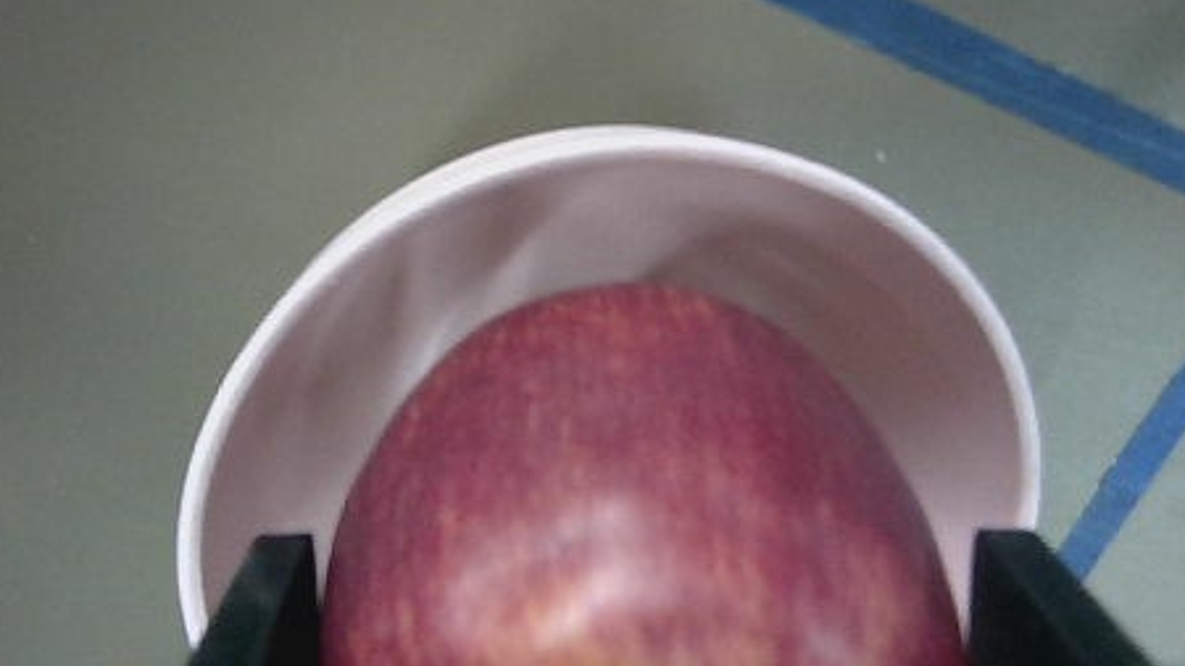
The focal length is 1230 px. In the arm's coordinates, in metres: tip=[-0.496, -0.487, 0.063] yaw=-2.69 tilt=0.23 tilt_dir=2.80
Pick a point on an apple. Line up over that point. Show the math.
Apple: pixel (649, 580)
Where the gripper would land: (639, 583)
Gap right in the image ~ -0.005 m
Gap up in the image ~ 0.021 m
Image right, in the arm's axes = (cos(yaw), sin(yaw)) = (cos(-2.69), sin(-2.69)) = (-0.900, -0.436)
Image up, in the arm's axes = (-sin(yaw), cos(yaw)) = (0.436, -0.900)
Move = gap right * image right + gap up * image up = -0.005 * (-0.900, -0.436) + 0.021 * (0.436, -0.900) = (0.014, -0.017) m
New position = tip + move = (-0.496, -0.487) + (0.014, -0.017) = (-0.482, -0.504) m
Length of the move = sqrt(0.014**2 + (-0.017)**2) = 0.022 m
Lined up to begin with (within 0.02 m)? 0.022 >= 0.02, so no
